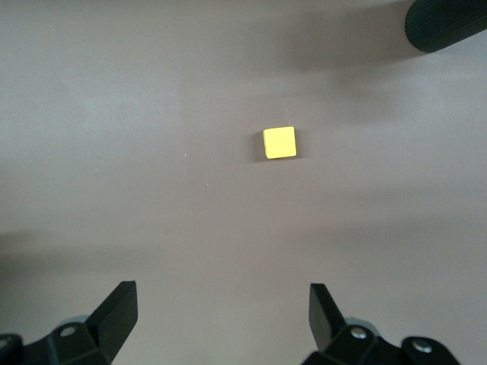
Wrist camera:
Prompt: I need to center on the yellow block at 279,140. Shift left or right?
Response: Right

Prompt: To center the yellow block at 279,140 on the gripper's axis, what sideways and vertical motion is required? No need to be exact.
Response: Right 3 in / up 4 in

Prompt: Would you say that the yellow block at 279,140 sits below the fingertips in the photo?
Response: No

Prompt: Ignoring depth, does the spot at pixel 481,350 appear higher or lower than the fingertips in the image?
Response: Lower

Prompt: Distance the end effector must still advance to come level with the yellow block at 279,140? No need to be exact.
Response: 13 in

